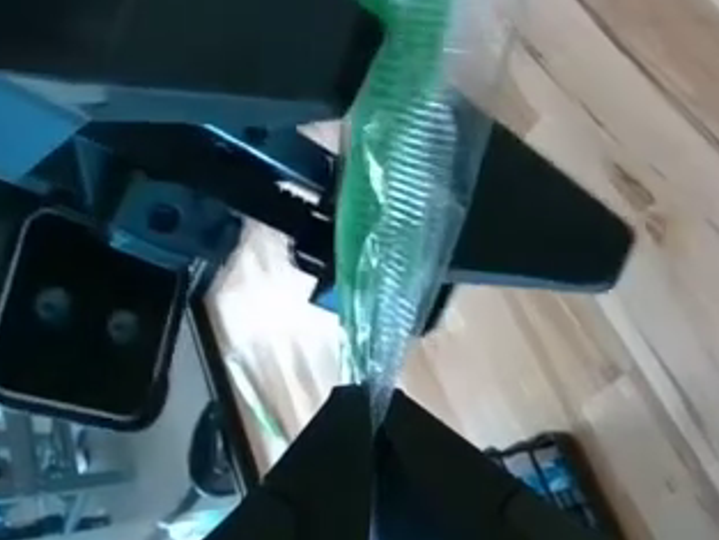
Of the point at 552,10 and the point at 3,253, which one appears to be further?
the point at 552,10

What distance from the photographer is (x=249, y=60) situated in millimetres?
91

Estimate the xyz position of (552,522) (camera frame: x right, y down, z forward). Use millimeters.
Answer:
(17, 23, 68)

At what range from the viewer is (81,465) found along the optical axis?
13.493ft

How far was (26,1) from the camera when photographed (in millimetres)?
105

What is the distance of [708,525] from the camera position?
348 mm

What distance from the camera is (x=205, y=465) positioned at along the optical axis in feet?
2.448

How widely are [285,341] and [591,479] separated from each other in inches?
13.29

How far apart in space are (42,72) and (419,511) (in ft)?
0.248

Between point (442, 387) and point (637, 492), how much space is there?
0.502 ft

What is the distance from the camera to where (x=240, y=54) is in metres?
0.091

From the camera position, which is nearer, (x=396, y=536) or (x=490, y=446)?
(x=396, y=536)

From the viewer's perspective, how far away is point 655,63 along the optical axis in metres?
0.377

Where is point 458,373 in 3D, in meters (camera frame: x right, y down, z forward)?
(0.063, 0.068, 0.491)

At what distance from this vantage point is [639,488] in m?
0.379

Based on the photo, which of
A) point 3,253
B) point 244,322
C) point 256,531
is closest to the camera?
point 256,531

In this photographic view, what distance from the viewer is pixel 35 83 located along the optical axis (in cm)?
10.3

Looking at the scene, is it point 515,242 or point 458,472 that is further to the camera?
point 515,242

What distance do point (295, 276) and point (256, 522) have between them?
60.2 cm

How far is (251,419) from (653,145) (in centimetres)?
48.1

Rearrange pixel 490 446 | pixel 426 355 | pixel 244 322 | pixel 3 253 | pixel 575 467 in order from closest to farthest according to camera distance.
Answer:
1. pixel 3 253
2. pixel 575 467
3. pixel 490 446
4. pixel 426 355
5. pixel 244 322

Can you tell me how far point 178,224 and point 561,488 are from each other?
0.300 m

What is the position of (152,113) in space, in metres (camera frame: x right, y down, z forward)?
(-0.028, -0.021, 0.101)
